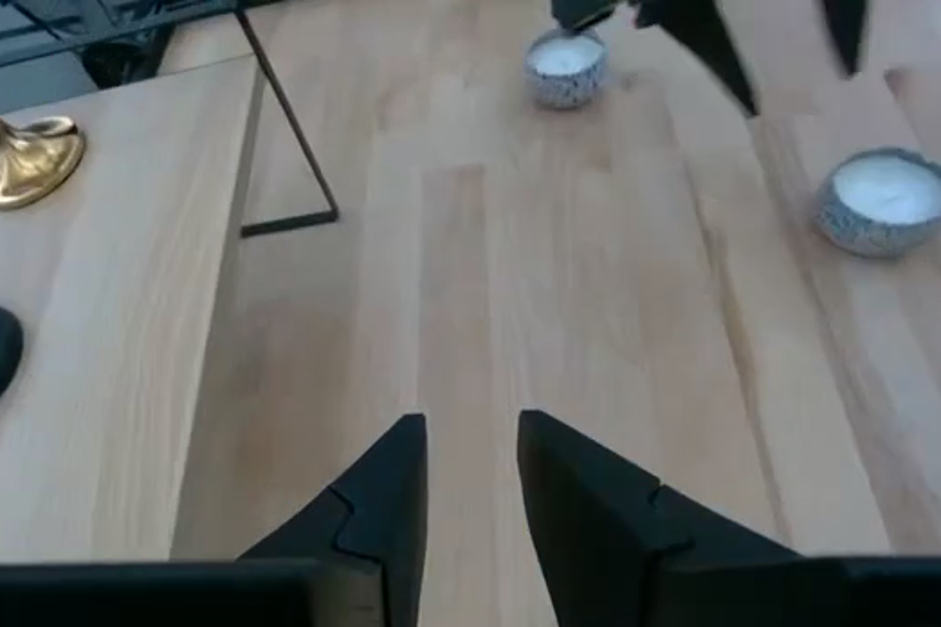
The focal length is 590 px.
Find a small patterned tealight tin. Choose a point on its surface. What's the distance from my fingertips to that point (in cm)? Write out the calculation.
Where the fingertips would meet: at (466, 432), depth ~ 11.0 cm
Small patterned tealight tin: at (889, 190), depth ~ 32.9 cm
Ahead = object depth - fingertip depth = 32.9 - 11.0 = 21.9 cm
Right of the fingertips ~ 26.2 cm
Down from the fingertips ~ -9.9 cm
Distance = sqrt(ahead**2 + right**2 + down**2) = sqrt(21.9**2 + 26.2**2 + (-9.9)**2) = 35.6 cm
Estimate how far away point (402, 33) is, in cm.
55.7
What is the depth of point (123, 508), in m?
0.211
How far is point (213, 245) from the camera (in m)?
0.267
